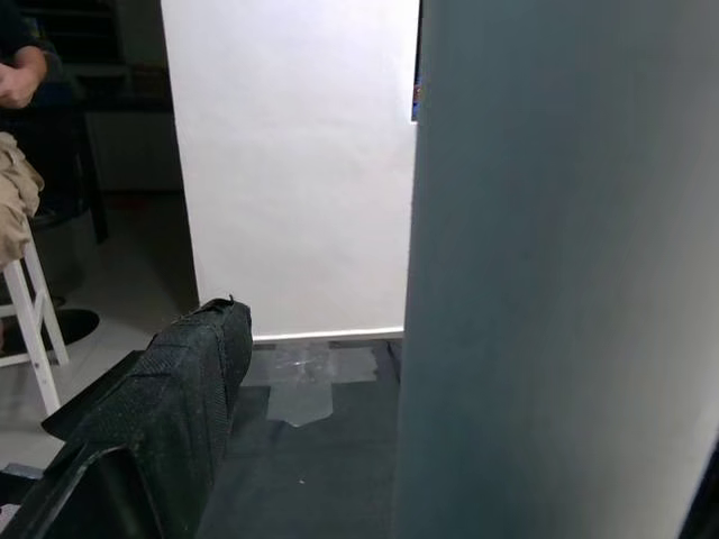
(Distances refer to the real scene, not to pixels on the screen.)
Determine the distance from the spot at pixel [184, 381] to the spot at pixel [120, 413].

0.4 inches

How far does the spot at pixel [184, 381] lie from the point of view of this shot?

2.8 inches

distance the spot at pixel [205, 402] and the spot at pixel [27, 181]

50.4 inches

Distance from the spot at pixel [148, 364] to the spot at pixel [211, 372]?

0.4 inches

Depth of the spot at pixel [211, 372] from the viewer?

3.2 inches

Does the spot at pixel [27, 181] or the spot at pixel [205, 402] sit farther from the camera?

the spot at pixel [27, 181]

